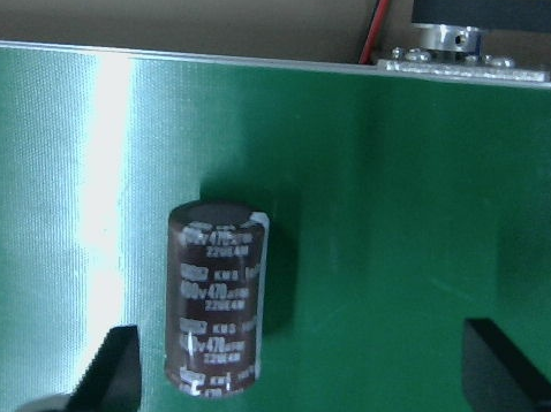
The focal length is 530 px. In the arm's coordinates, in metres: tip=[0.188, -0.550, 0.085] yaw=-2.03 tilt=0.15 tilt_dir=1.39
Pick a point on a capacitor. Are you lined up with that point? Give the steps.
Capacitor: at (217, 296)
Going straight down, the gripper lands at: (301, 306)
Gap right in the image ≈ -0.023 m
Gap up in the image ≈ 0.014 m
Image right, in the arm's axes = (cos(yaw), sin(yaw)) = (cos(-2.03), sin(-2.03)) = (-0.443, -0.896)
Image up, in the arm's axes = (-sin(yaw), cos(yaw)) = (0.896, -0.443)
Move = gap right × image right + gap up × image up = -0.023 × (-0.443, -0.896) + 0.014 × (0.896, -0.443) = (0.023, 0.014) m
Target = tip + move = (0.188, -0.550) + (0.023, 0.014) = (0.211, -0.536) m
Distance to move = √(0.023² + 0.014²) = 0.027 m
Lined up (within 0.02 m)? 0.027 ≥ 0.02, so no
